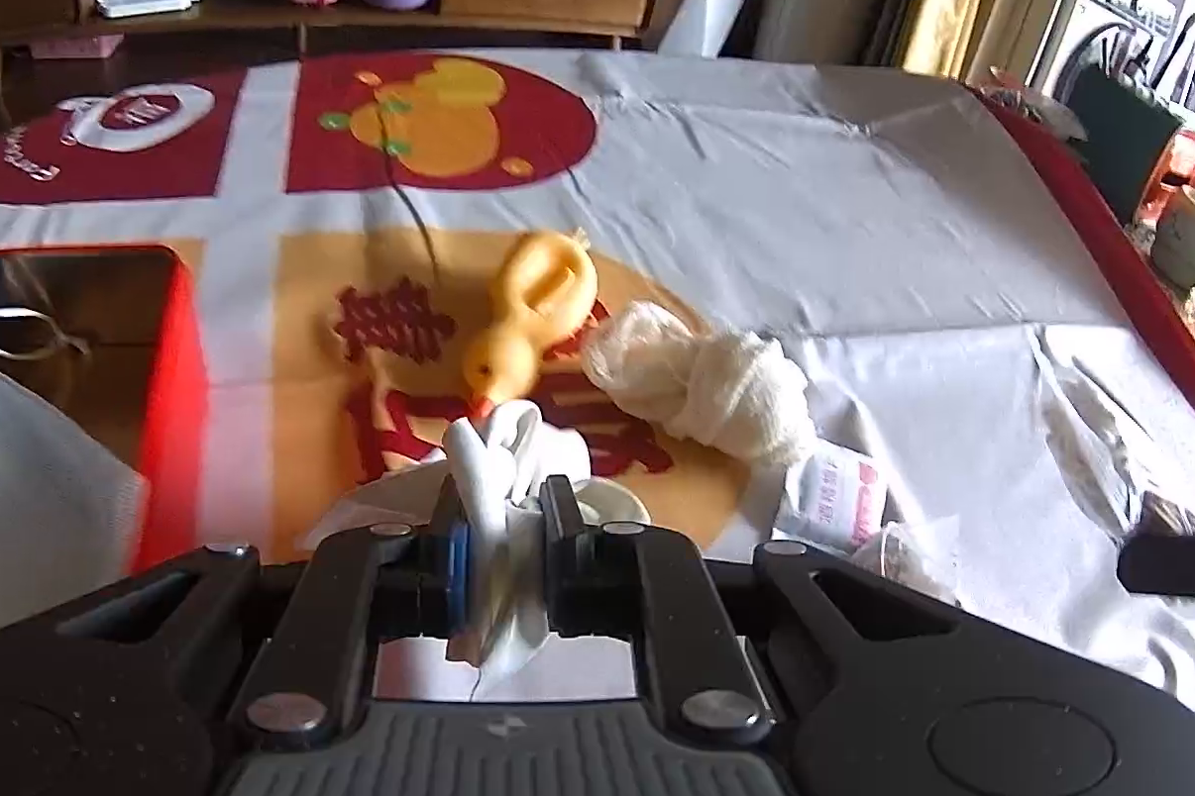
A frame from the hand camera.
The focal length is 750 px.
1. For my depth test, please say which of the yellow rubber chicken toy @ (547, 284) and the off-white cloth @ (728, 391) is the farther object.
The yellow rubber chicken toy.
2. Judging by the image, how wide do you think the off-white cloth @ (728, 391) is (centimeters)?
Approx. 4.3 cm.
